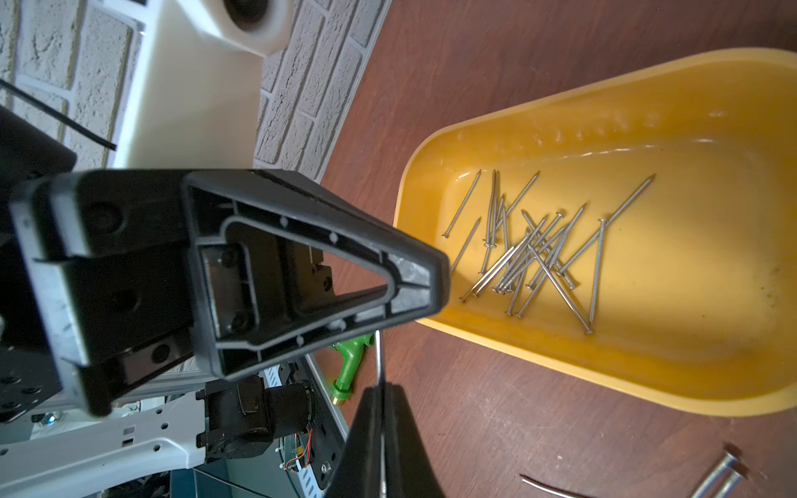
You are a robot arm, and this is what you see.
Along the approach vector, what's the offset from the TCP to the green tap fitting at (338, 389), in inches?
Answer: 7.1
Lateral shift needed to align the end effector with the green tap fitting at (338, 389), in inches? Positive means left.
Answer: 2.4
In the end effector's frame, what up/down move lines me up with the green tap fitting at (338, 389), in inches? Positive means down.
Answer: 9.0
